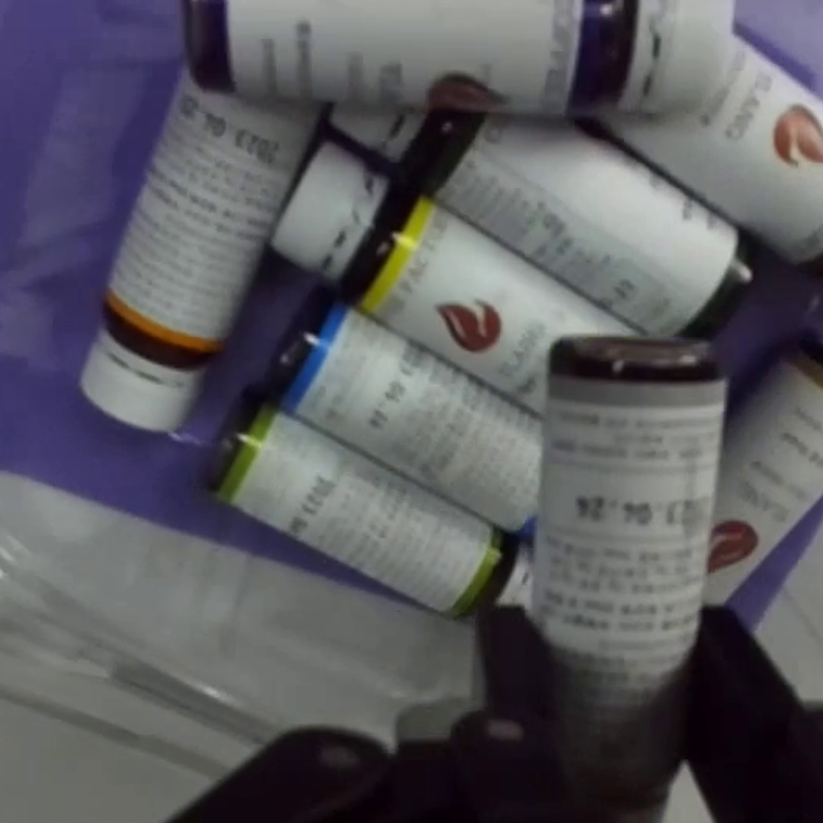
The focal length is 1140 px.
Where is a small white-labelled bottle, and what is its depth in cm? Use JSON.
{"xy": [410, 263], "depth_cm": 19.6}
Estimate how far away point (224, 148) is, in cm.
18.8
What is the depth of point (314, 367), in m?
0.205
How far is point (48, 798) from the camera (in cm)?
28.6
